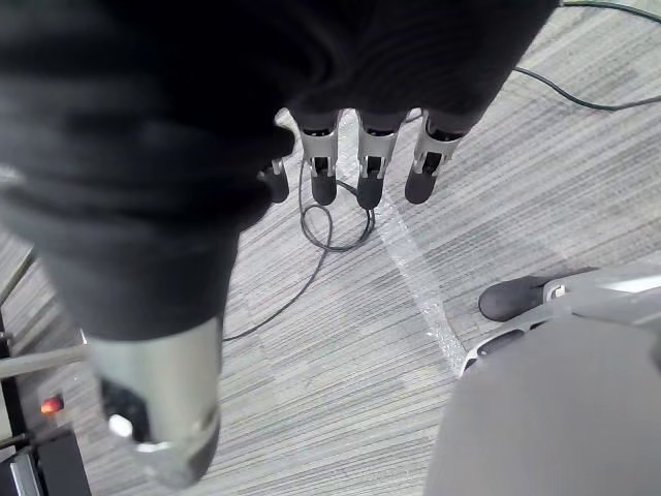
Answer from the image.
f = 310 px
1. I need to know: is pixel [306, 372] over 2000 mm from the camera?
No.
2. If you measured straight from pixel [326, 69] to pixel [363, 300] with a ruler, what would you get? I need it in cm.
Around 59.3 cm.
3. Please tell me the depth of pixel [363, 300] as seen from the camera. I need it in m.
Maybe 0.636 m.
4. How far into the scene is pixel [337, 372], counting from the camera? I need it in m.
Somewhere near 0.665 m.
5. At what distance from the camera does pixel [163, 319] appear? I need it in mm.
Close to 61 mm.
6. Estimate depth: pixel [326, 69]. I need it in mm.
About 61 mm.
